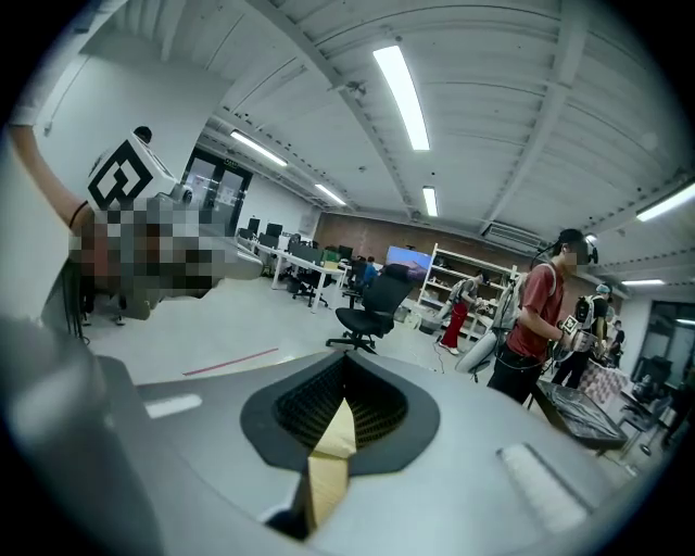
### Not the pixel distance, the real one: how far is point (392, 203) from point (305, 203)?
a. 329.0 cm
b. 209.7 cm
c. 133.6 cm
a. 329.0 cm

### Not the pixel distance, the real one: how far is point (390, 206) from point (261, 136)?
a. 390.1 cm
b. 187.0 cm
a. 390.1 cm

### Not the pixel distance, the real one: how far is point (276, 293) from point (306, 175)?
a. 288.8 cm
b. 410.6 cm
a. 288.8 cm

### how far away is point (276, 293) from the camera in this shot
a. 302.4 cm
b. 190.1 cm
a. 302.4 cm

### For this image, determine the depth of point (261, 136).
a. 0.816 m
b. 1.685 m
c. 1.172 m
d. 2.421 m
d. 2.421 m

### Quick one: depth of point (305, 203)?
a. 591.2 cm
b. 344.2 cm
a. 591.2 cm

